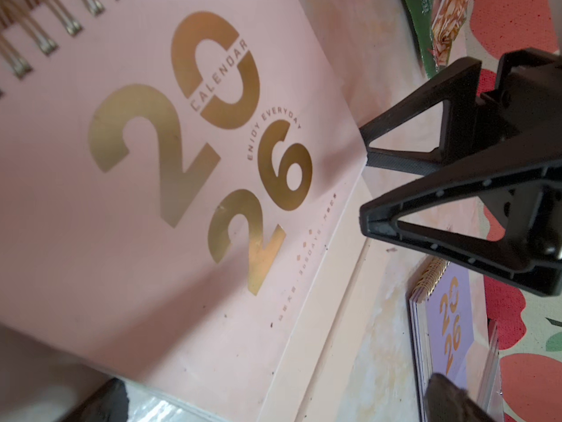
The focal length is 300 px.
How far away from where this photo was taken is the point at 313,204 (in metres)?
0.147

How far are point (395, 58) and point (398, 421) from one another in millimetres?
287

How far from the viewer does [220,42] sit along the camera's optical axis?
100 mm

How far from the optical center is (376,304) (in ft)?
0.740

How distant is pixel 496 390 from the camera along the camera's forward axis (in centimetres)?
58.6

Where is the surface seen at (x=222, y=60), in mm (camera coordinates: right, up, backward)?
(-20, 47, -101)

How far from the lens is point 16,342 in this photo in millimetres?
76

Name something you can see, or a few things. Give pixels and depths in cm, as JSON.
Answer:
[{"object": "green snack packet", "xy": [436, 9], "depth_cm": 26.6}]

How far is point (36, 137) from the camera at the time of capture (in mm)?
68

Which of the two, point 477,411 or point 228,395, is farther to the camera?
point 228,395

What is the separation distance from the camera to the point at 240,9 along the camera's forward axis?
10.7cm

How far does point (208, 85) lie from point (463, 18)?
0.340 m

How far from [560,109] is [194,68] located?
0.134 m

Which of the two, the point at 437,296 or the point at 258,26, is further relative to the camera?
the point at 437,296

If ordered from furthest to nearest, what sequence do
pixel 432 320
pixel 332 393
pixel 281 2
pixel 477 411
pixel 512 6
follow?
pixel 512 6
pixel 432 320
pixel 332 393
pixel 281 2
pixel 477 411

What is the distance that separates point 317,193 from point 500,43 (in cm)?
48.4

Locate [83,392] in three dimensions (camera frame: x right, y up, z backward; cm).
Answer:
(-5.9, -5.1, -8.6)

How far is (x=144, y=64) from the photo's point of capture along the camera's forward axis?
0.082 metres
